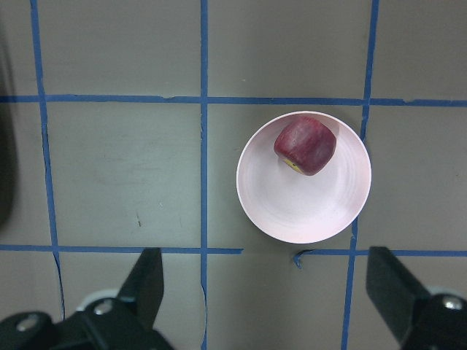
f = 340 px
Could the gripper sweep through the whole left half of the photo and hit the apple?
no
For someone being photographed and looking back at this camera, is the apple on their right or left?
left
